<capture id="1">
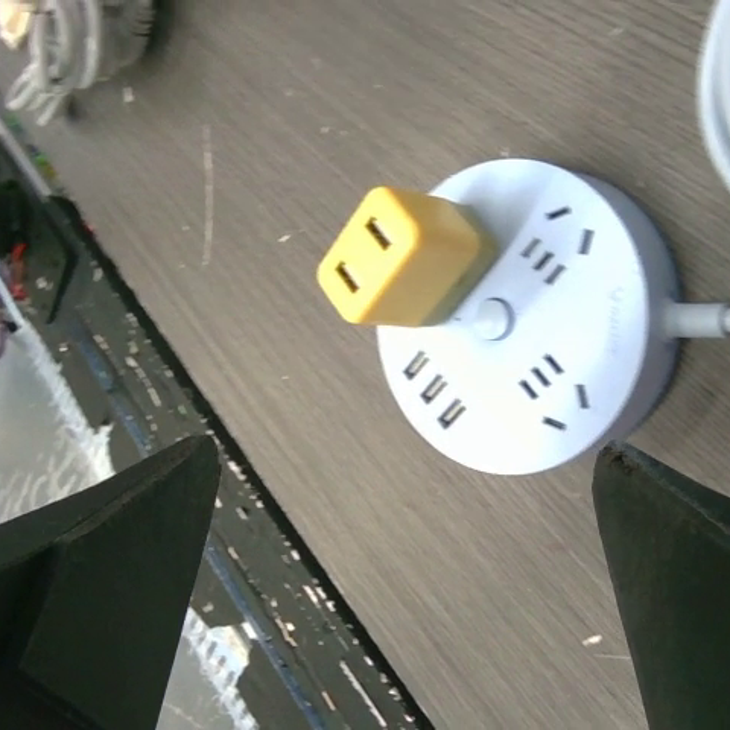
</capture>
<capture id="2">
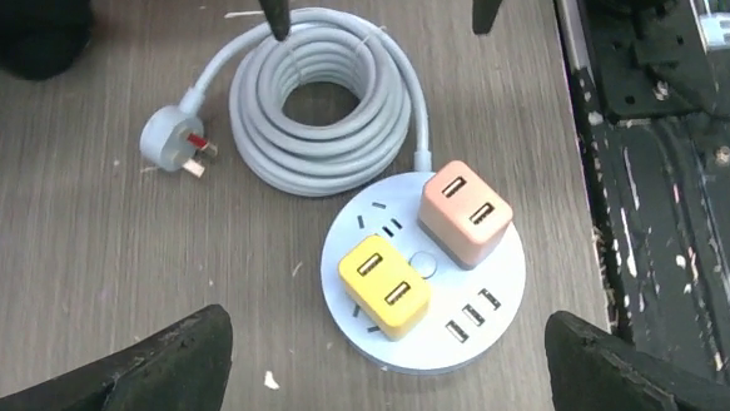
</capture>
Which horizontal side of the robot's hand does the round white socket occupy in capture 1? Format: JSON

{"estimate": "right"}

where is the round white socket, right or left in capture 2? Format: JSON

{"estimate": "right"}

